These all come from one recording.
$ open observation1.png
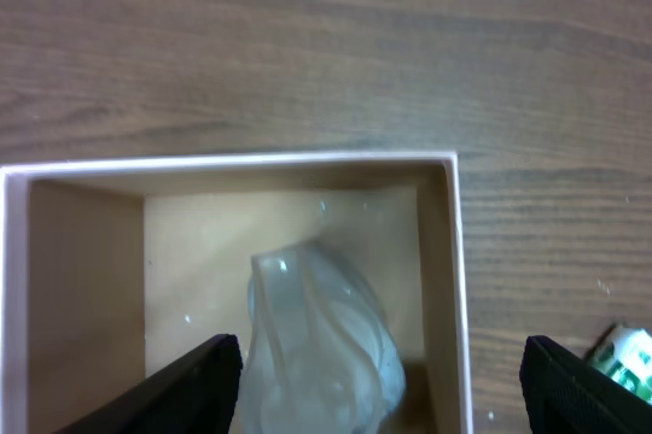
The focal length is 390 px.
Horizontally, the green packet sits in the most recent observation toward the right.
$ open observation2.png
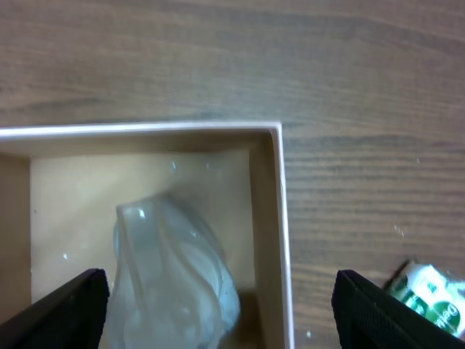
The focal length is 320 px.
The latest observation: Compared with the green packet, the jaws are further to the left in the image.
